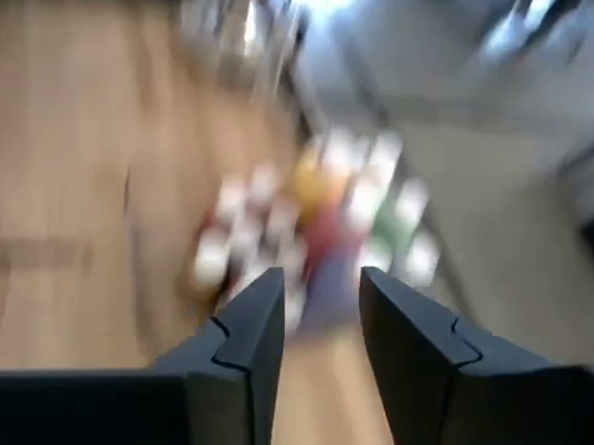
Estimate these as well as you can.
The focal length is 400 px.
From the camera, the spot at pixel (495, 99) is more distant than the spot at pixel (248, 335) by two thousand six hundred thirty millimetres.
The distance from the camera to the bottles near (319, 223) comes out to three hundred thirty-nine millimetres.
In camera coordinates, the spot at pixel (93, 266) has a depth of three hundred seventy-four millimetres.
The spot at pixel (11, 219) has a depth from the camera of three hundred sixty-three millimetres.
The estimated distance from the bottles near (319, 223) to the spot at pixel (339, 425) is two hundred fourteen millimetres.
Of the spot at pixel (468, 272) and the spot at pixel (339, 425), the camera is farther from the spot at pixel (468, 272).
